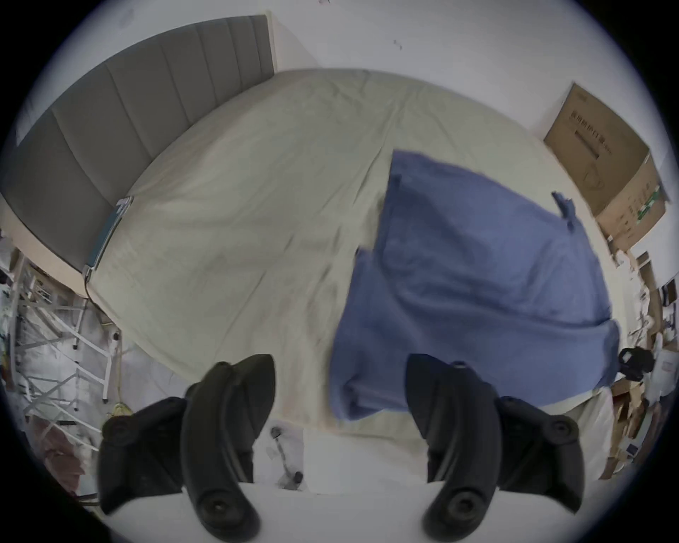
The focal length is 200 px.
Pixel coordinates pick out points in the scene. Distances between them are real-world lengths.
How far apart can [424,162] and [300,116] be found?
0.878ft

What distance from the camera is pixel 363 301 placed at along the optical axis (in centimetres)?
17.3

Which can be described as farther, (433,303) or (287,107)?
(287,107)

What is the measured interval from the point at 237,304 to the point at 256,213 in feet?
0.356

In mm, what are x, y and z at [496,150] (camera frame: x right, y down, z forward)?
(378, -296, 328)

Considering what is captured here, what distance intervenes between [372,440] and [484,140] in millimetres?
611

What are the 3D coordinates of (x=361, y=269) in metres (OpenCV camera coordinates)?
(0.020, -0.003, 0.185)

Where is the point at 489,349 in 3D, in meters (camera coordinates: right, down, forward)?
(0.149, 0.077, 0.155)

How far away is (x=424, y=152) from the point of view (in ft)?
0.921

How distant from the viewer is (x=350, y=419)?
0.135m

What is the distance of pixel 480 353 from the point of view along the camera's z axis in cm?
15.4

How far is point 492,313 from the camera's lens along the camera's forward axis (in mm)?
172

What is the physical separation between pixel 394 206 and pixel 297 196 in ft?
0.380

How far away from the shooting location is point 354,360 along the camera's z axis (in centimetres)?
15.1

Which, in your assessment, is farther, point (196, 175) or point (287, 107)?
point (287, 107)

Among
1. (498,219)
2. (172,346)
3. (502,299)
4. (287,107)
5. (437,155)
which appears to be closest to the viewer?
(172,346)

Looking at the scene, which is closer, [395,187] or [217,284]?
[217,284]

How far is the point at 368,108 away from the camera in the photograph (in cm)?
35.2

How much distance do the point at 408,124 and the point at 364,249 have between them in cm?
32.7

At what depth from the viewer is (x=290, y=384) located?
0.465 feet

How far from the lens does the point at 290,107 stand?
35.7cm

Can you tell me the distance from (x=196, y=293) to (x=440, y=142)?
452 millimetres

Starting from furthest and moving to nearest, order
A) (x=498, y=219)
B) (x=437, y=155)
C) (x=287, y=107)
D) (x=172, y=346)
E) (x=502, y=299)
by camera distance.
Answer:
1. (x=287, y=107)
2. (x=437, y=155)
3. (x=498, y=219)
4. (x=502, y=299)
5. (x=172, y=346)
